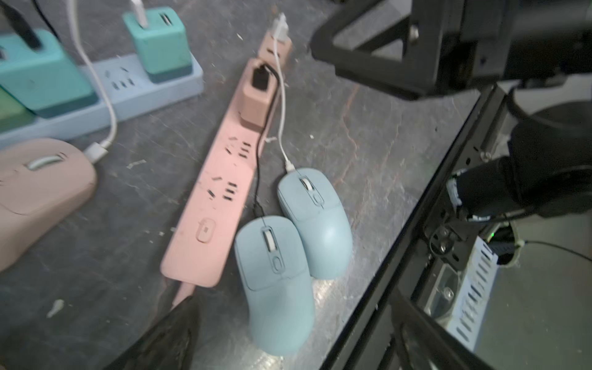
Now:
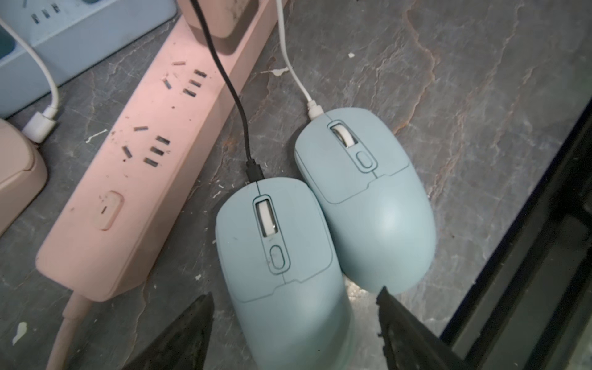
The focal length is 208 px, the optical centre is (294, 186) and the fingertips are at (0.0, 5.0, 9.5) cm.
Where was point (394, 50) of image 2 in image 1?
[335, 137]
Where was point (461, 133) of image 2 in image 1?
[369, 189]
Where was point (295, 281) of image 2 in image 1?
[287, 278]
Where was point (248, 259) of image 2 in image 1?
[258, 264]
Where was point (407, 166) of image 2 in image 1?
[339, 205]
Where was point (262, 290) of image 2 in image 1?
[267, 283]
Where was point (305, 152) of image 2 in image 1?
[285, 191]
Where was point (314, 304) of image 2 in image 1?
[297, 291]
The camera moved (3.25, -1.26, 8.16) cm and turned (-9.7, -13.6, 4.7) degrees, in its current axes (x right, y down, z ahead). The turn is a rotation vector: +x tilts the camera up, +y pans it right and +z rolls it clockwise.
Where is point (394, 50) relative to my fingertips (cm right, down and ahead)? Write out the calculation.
Same point in image 1: (335, 137)
Lens distortion: small
Corrected for the turn = (335, 137) rotated by (9.7, 13.6, -4.7) degrees = (388, 86)
Disparity in y = 86 - 50 = 36 px
Pixels from centre = 86 - 186 = -100 px
Depth = (focal length × move down - pixels from centre × move ahead) / disparity = (208 × (-1.26) - (-100) × 8.16) / 36 = (-262.08 - (-816)) / 36 = 553.92 / 36 = 15.4 cm
Right of the camera ≈ 7.4 cm
Down from the camera ≈ -9.4 cm
Offset = (right, down, depth) - fingertips = (7.4, -9.4, 15.4) - (0.0, 5.0, 9.5) = (7.4, -14.4, 5.9) cm
Between the fingers? no
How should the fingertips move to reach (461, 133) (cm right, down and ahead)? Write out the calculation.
Same point in image 1: (369, 189)
Lens distortion: small
Corrected for the turn = (369, 189) rotated by (9.7, 13.6, -4.7) degrees = (432, 142)
Disparity in x = 432 - 461 = -29 px
Pixels from centre = 432 - 294 = 138 px
Depth = (focal length × move right - pixels from centre × move ahead) / disparity = (208 × 3.25 - 138 × 8.16) / (-29) = (676 - 1126.08) / (-29) = -450.08 / (-29) = 15.5 cm
Right of the camera ≈ 12.4 cm
Down from the camera ≈ -3.7 cm
Offset = (right, down, depth) - fingertips = (12.4, -3.7, 15.5) - (0.0, 5.0, 9.5) = (12.4, -8.7, 6.0) cm
Between the fingers? no
